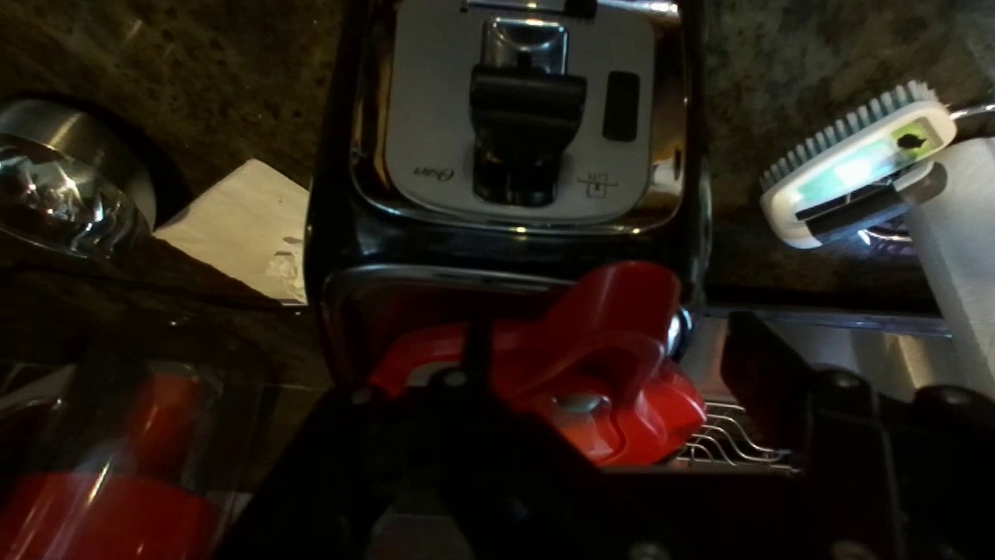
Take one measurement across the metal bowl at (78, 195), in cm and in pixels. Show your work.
Physical span ≈ 9.7 cm
Edges: (77, 110), (77, 256)
Apparent span = 256 − 110 = 146 px
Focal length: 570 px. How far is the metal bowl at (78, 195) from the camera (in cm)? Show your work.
Distance = focal length × physical span / apparent span = 570 × 9.7 / 146 = 37.9 cm
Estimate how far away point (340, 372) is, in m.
0.23
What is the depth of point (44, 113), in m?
0.35
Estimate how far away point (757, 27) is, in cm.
29.4
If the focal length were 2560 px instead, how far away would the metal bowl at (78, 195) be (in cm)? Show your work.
Distance = focal length × physical span / apparent span = 2560 × 9.7 / 146 = 170.1 cm
